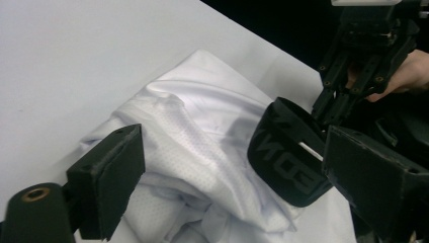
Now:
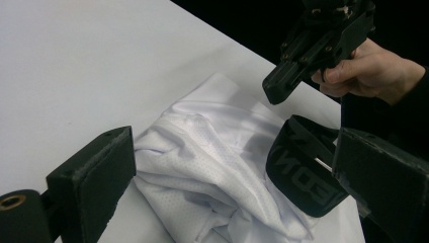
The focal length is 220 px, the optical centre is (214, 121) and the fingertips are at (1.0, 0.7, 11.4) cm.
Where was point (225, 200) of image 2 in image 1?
[197, 195]
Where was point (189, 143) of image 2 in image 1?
[153, 131]
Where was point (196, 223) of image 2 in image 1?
[165, 220]
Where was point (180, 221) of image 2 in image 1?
[146, 219]
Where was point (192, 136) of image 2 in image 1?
[162, 122]
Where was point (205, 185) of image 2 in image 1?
[172, 180]
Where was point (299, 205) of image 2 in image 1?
[282, 194]
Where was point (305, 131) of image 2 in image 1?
[290, 113]
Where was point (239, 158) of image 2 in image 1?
[215, 146]
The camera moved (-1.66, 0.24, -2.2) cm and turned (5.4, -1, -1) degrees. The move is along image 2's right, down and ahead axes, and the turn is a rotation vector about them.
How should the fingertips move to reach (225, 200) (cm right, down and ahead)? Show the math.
Same point in image 1: (197, 195)
Lens distortion: small
Corrected for the turn = (197, 195) rotated by (-5.4, 1, 1) degrees = (199, 219)
Shift in x = 199 - 225 = -26 px
Pixels from centre = 199 - 214 = -15 px
Depth = (focal length * move right - pixels from centre * move ahead) / shift = (220 * (-1.66) - (-15) * (-2.2)) / (-26) = (-365.2 - 33) / (-26) = -398.2 / (-26) = 15.3 cm
Right of the camera = (x - centre x) * depth / focal length = (225 - 214) * 15.3 / 220 = 0.8 cm
Down from the camera = (y - centre y) * depth / focal length = (200 - 121) * 15.3 / 220 = 5.5 cm
Offset = (right, down, depth) - fingertips = (0.8, 5.5, 15.3) - (1.0, 0.7, 11.4) = (-0.2, 4.8, 3.9) cm
If I closed now, would that point be between the fingertips? no
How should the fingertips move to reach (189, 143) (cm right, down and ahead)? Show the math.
Same point in image 1: (153, 131)
Lens distortion: small
Corrected for the turn = (153, 131) rotated by (-5.4, 1, 1) degrees = (156, 151)
Shift in x = 156 - 189 = -33 px
Pixels from centre = 156 - 214 = -58 px
Depth = (focal length * move right - pixels from centre * move ahead) / shift = (220 * (-1.66) - (-58) * (-2.2)) / (-33) = (-365.2 - 127.6) / (-33) = -492.8 / (-33) = 14.9 cm
Right of the camera = (x - centre x) * depth / focal length = (189 - 214) * 14.9 / 220 = -1.7 cm
Down from the camera = (y - centre y) * depth / focal length = (143 - 121) * 14.9 / 220 = 1.5 cm
Offset = (right, down, depth) - fingertips = (-1.7, 1.5, 14.9) - (1.0, 0.7, 11.4) = (-2.7, 0.8, 3.5) cm
If I closed now, would that point be between the fingertips? no
